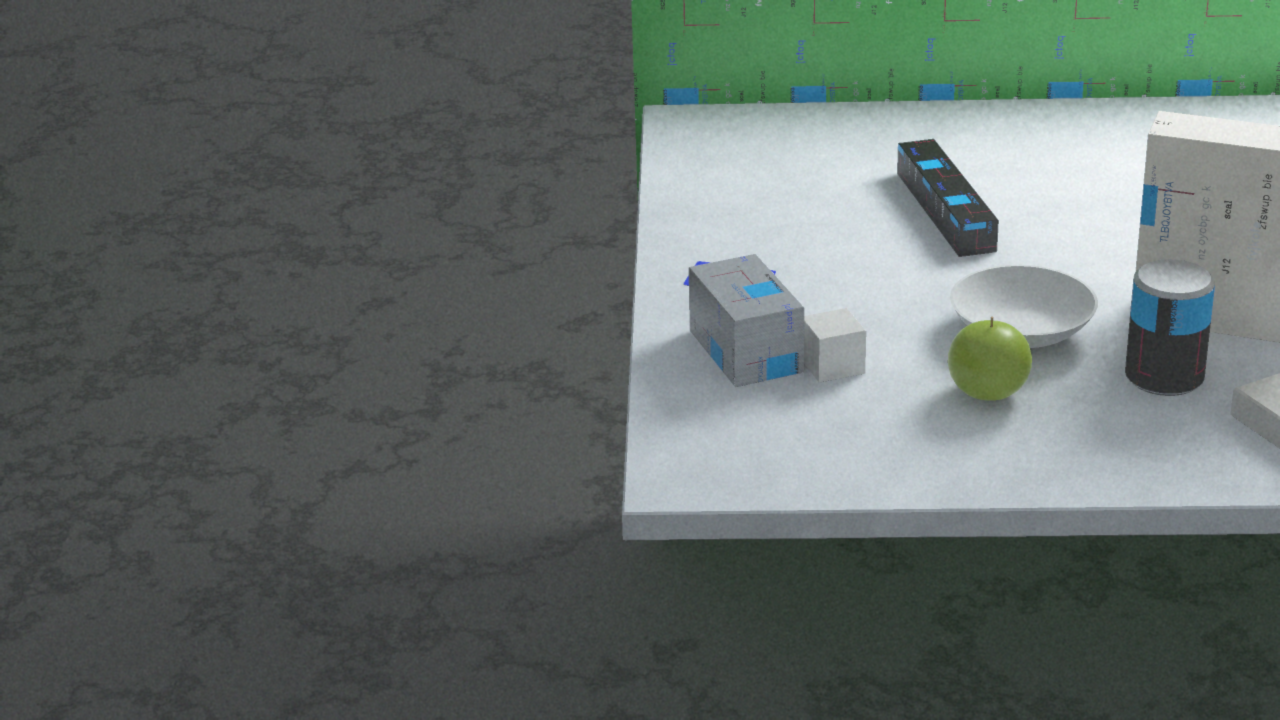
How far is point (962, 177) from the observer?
8.212 feet

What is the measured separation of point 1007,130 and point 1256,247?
52.9 cm

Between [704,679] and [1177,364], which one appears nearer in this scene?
[1177,364]

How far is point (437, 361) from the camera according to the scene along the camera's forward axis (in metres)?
3.480

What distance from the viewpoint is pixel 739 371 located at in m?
2.204

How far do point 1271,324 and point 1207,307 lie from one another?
0.471 ft

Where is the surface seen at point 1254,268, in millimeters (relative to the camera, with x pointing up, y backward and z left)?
(88, -2228, -589)

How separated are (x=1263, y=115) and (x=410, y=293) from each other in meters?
1.461

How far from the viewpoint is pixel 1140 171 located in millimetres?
2592

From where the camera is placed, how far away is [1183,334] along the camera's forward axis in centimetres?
213.9

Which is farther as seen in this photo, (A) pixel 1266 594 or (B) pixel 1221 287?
(A) pixel 1266 594

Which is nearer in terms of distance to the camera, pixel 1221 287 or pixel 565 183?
pixel 1221 287

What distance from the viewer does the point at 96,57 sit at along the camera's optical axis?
14.885 feet

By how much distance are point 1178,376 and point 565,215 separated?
1854 millimetres

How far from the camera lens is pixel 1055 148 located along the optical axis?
264.9 cm

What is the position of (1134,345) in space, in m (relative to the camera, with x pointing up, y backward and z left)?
(0.014, -2.172, -0.462)

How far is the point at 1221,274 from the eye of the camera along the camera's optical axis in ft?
7.360
